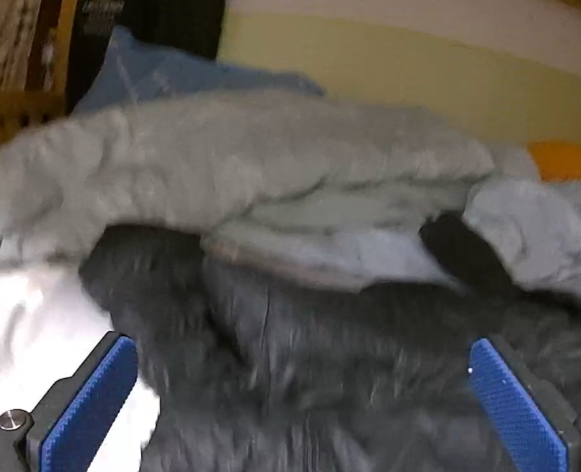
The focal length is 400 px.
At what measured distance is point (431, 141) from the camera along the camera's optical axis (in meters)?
0.875

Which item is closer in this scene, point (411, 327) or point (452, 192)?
point (411, 327)

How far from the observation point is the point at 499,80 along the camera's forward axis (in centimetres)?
110.7

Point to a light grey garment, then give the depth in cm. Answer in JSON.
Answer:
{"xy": [174, 170], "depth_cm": 71.1}

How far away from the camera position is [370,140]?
84.0 cm

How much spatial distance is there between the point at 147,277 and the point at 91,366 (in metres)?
0.342

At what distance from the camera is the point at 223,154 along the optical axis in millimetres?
742

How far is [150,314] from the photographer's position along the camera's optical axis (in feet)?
1.215

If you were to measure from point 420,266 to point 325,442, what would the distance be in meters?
0.482

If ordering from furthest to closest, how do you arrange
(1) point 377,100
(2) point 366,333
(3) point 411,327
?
(1) point 377,100 → (3) point 411,327 → (2) point 366,333

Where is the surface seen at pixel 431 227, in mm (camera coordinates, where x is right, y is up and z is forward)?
(242, 13, 651)

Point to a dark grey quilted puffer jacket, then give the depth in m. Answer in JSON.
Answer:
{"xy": [355, 434], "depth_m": 0.235}

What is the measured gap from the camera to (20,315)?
0.364 meters

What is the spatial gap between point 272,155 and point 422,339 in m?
0.485

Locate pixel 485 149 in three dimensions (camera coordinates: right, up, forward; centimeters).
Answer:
(48.4, 21.2, 88.2)

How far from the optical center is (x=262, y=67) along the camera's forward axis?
1122 millimetres

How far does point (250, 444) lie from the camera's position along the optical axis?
0.219m

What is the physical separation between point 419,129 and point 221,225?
541 mm

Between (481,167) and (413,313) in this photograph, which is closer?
(413,313)
